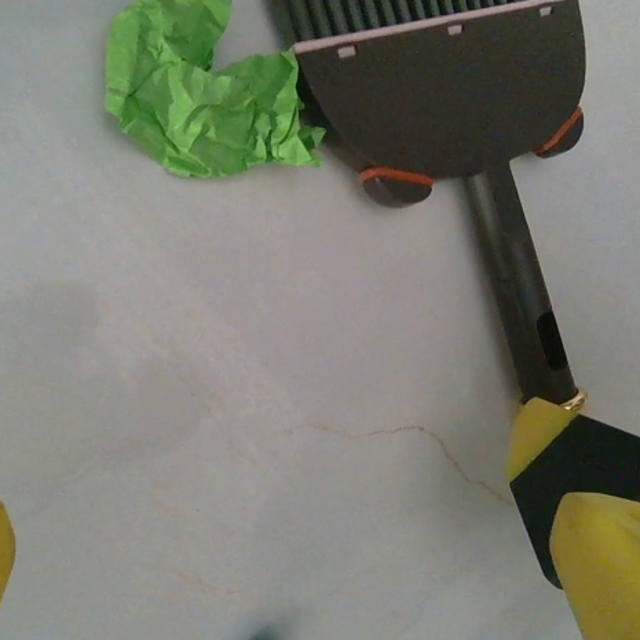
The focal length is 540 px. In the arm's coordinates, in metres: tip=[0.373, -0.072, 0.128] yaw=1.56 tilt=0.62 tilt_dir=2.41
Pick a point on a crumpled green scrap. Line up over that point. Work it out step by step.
Crumpled green scrap: pixel (204, 95)
Spot straight below the gripper: (149, 422)
Gap right in the image ≈ 0.016 m
Gap up in the image ≈ 0.111 m
Image right, in the arm's axes = (cos(yaw), sin(yaw)) = (cos(1.56), sin(1.56)) = (0.011, 1.000)
Image up, in the arm's axes = (-sin(yaw), cos(yaw)) = (-1.000, 0.011)
Move = gap right · image right + gap up · image up = 0.016 · (0.011, 1.000) + 0.111 · (-1.000, 0.011) = (-0.111, 0.017) m
Target = tip + move = (0.373, -0.072) + (-0.111, 0.017) = (0.262, -0.055) m
Distance to move = √((-0.111)² + 0.017²) = 0.112 m
Lined up before moving (within 0.02 m)? 0.112 ≥ 0.02, so no
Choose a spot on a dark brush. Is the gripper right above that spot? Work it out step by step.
Dark brush: pixel (443, 88)
Spot straight below the gripper: (149, 422)
Gap right in the image ≈ 0.117 m
Gap up in the image ≈ 0.129 m
Image right, in the arm's axes = (cos(yaw), sin(yaw)) = (cos(1.56), sin(1.56)) = (0.011, 1.000)
Image up, in the arm's axes = (-sin(yaw), cos(yaw)) = (-1.000, 0.011)
Move = gap right · image right + gap up · image up = 0.117 · (0.011, 1.000) + 0.129 · (-1.000, 0.011) = (-0.128, 0.118) m
Target = tip + move = (0.373, -0.072) + (-0.128, 0.118) = (0.245, 0.046) m
Distance to move = √((-0.128)² + 0.118²) = 0.174 m
Lined up (within 0.02 m)? 0.174 ≥ 0.02, so no
